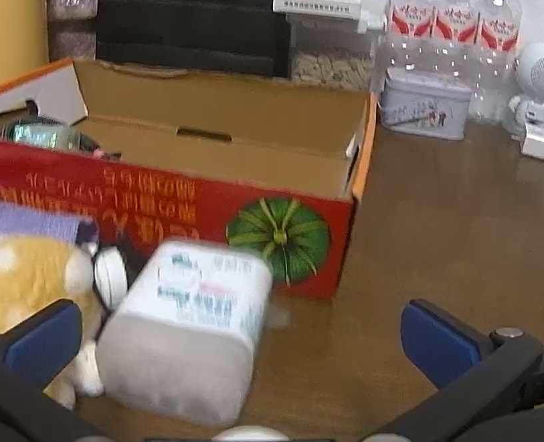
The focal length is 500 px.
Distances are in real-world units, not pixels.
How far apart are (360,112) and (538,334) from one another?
0.266 meters

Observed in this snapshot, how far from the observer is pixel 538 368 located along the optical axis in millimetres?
83

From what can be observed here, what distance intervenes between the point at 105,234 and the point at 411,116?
1.328ft

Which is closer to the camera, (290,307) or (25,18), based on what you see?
(290,307)

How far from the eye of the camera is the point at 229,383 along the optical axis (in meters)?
0.203

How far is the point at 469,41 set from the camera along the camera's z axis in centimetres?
59.6

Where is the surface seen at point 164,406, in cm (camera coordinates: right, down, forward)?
(-4.8, 8.5, 21.3)

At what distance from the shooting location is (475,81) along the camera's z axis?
24.60 inches

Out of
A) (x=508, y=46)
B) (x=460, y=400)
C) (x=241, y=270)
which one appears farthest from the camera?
(x=508, y=46)

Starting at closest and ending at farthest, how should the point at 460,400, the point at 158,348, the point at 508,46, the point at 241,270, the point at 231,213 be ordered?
the point at 460,400 < the point at 158,348 < the point at 241,270 < the point at 231,213 < the point at 508,46

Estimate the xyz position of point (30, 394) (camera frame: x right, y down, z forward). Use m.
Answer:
(-0.037, 0.027, 0.067)

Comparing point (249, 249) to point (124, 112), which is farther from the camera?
point (124, 112)

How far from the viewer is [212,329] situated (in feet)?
0.679

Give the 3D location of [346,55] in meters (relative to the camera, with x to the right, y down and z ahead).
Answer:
(0.091, -0.198, 0.577)

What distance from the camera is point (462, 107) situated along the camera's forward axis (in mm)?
564

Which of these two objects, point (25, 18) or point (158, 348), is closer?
point (158, 348)

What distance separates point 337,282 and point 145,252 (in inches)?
4.77

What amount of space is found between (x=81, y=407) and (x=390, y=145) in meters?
0.432

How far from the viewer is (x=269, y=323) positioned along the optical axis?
0.914 ft

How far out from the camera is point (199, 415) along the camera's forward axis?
21.2 cm

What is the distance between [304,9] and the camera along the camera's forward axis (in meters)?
0.514

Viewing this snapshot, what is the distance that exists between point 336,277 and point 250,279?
0.067 metres

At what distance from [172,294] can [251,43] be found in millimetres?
449
